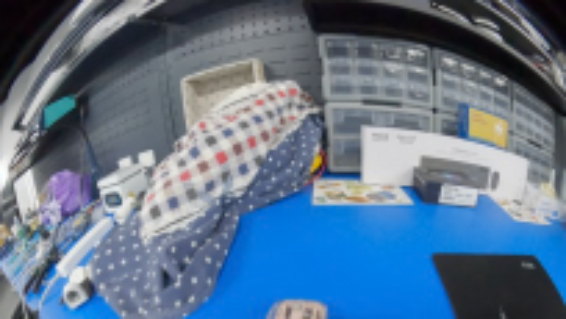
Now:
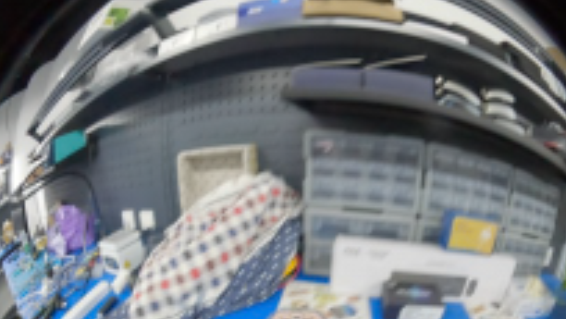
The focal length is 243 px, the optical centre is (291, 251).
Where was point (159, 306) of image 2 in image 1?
[179, 202]
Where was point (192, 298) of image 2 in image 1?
[218, 189]
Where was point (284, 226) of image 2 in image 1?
[306, 119]
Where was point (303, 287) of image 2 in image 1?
[333, 181]
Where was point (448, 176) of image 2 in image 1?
[455, 77]
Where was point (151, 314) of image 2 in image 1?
[169, 213]
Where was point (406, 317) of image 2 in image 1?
[446, 197]
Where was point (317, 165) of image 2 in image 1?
[333, 63]
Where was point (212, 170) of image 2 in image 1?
[217, 91]
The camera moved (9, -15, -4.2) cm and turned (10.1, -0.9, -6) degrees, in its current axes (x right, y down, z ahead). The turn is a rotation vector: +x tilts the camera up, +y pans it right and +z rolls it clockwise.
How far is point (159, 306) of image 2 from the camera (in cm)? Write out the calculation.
Match in image 1: (179, 202)
Lens distortion: too large to triangulate
Depth ~ 44.2 cm
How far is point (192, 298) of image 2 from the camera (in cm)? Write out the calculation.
Match in image 1: (218, 189)
Lens distortion: too large to triangulate
Depth ~ 47.6 cm
